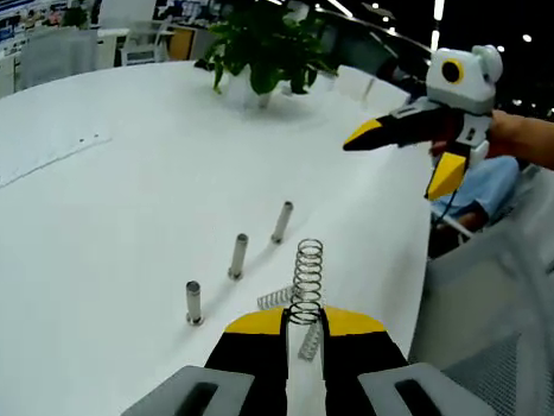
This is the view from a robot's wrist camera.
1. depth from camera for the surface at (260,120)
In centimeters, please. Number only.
62.6
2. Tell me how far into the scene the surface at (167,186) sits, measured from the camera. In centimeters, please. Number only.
34.8
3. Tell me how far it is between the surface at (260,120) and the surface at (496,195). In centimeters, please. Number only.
98.3
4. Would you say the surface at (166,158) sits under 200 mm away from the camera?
nope
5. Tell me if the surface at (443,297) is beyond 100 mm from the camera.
yep
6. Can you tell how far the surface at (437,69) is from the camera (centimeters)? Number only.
20.0
